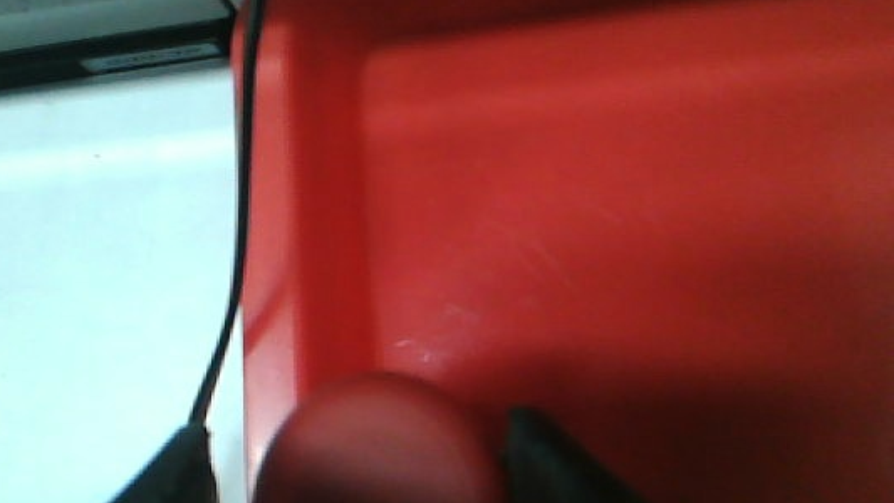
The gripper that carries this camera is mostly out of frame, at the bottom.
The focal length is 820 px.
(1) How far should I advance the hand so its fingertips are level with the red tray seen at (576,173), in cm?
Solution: Still 9.5 cm.
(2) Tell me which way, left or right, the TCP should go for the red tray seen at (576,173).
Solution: That's right.
